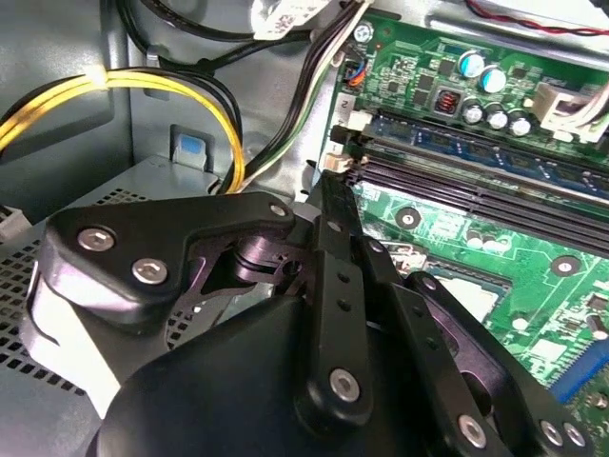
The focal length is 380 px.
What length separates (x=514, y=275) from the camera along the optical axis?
0.18m

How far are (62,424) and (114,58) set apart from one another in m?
0.16

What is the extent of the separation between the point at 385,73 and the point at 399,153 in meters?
0.04

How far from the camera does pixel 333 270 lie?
0.09 m

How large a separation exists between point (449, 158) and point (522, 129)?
34 mm

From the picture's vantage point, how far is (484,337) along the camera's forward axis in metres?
0.10

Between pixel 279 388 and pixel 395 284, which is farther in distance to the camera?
pixel 395 284

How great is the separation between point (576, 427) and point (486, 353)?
0.02m

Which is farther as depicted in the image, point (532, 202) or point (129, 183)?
point (129, 183)

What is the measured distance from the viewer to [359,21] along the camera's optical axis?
146mm

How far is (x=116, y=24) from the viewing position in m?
0.18

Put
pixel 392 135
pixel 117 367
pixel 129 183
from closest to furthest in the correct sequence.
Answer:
pixel 117 367, pixel 392 135, pixel 129 183

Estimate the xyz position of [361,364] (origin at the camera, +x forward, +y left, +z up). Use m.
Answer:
(0.069, -0.010, -0.025)

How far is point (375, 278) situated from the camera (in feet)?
0.35

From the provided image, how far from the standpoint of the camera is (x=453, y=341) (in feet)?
0.35

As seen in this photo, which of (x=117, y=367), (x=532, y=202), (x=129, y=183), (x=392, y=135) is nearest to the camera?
(x=117, y=367)

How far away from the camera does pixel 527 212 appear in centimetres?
16.2

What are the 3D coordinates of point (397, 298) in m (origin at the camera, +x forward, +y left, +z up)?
(0.096, -0.024, -0.018)

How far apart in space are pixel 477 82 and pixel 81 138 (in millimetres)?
178

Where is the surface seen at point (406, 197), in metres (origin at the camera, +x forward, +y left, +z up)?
(0.175, -0.048, 0.013)

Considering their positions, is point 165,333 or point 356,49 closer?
point 165,333

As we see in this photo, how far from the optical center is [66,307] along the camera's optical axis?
67mm

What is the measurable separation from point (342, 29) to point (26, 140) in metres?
0.13
